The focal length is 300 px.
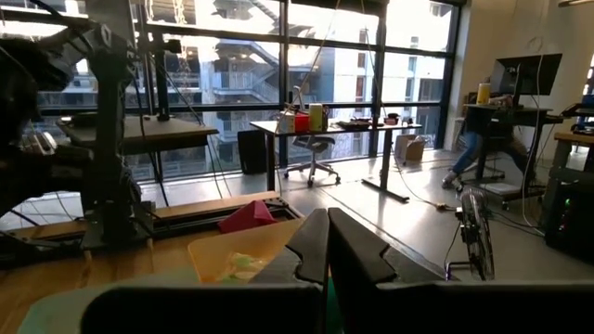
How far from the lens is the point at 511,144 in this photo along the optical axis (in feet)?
11.02

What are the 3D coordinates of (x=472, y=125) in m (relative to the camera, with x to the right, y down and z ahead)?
(1.908, -0.455, 3.365)

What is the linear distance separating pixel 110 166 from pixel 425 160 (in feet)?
15.20

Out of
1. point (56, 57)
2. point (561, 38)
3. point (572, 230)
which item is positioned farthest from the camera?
point (561, 38)

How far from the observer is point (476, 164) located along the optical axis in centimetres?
368.2

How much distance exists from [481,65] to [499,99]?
1915 millimetres

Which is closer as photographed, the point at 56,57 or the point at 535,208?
the point at 56,57

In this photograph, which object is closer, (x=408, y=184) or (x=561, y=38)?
(x=408, y=184)

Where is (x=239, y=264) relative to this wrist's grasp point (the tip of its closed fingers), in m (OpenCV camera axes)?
(-0.116, 0.145, 0.388)

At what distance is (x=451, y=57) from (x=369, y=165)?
88.12 inches

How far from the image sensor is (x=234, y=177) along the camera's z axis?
3503 millimetres

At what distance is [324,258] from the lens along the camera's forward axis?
6.7cm

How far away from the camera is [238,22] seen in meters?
3.27

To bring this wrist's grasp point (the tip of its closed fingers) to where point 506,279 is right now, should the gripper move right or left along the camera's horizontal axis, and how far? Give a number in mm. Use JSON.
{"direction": "right", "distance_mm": 1278}

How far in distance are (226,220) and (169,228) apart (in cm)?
12.3

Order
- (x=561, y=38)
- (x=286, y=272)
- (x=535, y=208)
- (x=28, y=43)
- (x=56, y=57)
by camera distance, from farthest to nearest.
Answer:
(x=561, y=38) > (x=535, y=208) > (x=56, y=57) > (x=28, y=43) > (x=286, y=272)

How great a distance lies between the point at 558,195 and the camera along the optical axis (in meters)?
2.28

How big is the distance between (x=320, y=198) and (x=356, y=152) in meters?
1.52

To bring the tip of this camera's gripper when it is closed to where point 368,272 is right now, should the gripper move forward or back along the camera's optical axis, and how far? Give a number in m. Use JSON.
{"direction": "back", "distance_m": 0.047}

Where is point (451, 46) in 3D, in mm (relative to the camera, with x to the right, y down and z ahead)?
(2311, -1862, 4658)

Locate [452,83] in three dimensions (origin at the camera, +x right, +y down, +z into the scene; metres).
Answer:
(2.386, -1.331, 4.787)

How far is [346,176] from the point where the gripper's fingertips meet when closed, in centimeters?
372.7

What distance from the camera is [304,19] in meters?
3.55

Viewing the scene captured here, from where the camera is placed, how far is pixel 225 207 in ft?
2.54

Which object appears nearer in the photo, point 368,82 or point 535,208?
point 535,208

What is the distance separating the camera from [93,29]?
52.2cm

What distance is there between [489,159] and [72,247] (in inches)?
165.47
